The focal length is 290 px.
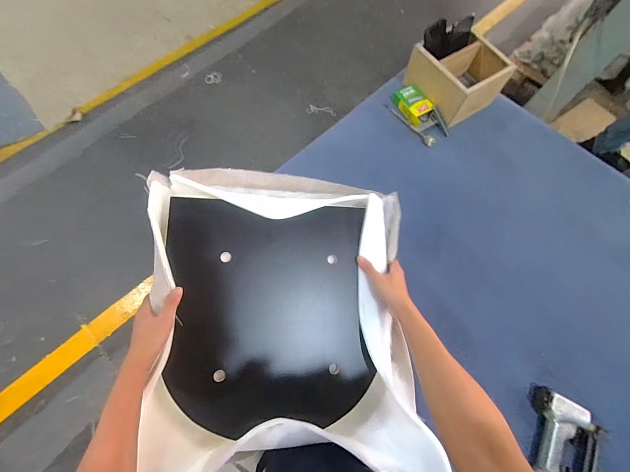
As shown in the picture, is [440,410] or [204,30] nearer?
[440,410]

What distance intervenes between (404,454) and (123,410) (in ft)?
1.64

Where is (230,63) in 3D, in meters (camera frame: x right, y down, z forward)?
(-0.571, -1.165, 1.951)

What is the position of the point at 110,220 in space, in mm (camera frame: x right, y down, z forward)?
(-1068, -79, 1510)

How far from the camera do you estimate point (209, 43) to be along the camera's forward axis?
6.630 feet

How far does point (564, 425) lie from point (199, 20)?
2.81 meters

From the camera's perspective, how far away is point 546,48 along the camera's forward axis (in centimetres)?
175.8

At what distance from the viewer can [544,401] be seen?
0.61m

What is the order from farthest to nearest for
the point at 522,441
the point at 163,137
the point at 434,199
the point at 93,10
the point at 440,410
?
the point at 93,10, the point at 163,137, the point at 434,199, the point at 522,441, the point at 440,410

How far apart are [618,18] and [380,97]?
3.078 ft

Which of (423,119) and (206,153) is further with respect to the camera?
(206,153)

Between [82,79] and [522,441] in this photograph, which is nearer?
[522,441]

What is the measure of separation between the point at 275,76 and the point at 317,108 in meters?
0.37

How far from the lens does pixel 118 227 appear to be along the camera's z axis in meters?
1.51

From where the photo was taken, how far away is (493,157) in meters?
0.88

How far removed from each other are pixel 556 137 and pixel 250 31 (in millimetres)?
2027

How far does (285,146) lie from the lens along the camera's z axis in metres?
1.82

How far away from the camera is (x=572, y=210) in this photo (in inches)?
31.08

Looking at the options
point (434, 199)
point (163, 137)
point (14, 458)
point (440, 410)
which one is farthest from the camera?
point (163, 137)

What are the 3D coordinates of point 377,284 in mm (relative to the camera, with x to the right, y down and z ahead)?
(128, 98, 589)

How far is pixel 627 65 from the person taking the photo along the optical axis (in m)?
1.56

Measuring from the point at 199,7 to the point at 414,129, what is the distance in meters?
2.13

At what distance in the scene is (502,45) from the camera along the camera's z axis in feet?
6.83
